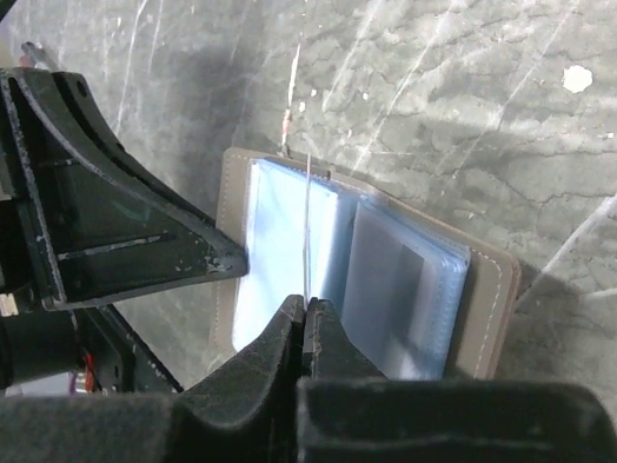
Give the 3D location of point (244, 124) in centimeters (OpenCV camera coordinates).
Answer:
(-3.1, -5.2, 25.0)

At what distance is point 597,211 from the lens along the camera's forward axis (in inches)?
5.14

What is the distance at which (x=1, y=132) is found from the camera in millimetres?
202

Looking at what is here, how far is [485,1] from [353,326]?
11.6 centimetres

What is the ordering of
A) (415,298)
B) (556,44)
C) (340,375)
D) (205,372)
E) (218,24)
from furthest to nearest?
(205,372) > (218,24) > (415,298) > (556,44) > (340,375)

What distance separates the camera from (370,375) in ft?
0.290

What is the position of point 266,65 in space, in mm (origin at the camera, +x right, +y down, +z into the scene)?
(-18, -74, 232)

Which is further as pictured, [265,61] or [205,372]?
[205,372]

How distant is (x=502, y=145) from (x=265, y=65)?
0.404 ft

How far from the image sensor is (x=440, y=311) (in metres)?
0.148

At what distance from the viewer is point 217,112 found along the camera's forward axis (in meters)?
0.267

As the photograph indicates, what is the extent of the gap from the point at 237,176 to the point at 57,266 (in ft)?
0.278

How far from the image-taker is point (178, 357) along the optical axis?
33.2 centimetres

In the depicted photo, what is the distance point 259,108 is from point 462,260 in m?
0.132

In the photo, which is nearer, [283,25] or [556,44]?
[556,44]

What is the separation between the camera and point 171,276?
237 mm

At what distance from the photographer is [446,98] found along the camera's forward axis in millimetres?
163
